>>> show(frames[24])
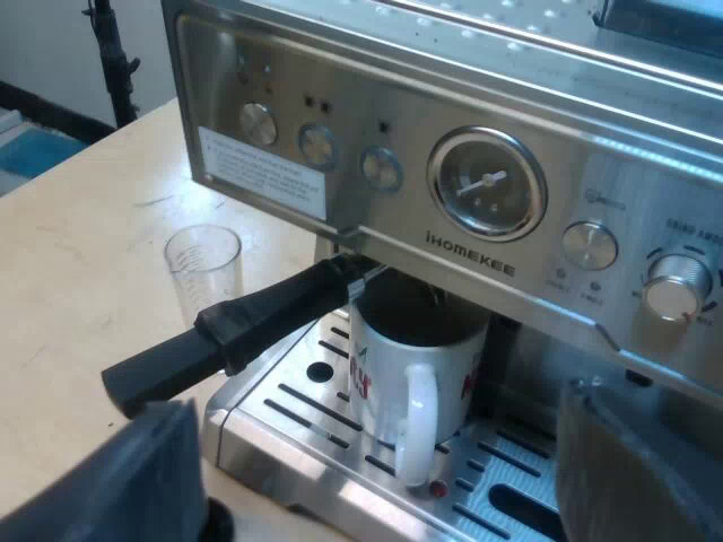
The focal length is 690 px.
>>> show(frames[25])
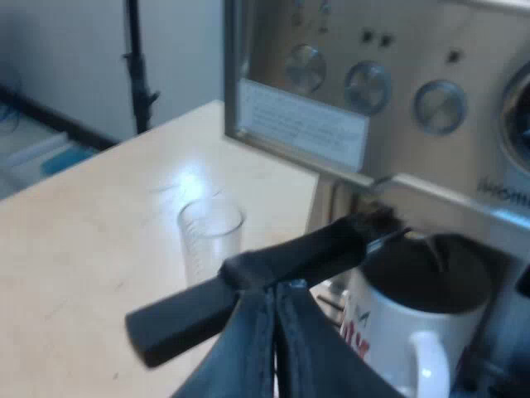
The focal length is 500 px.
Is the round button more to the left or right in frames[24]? Right
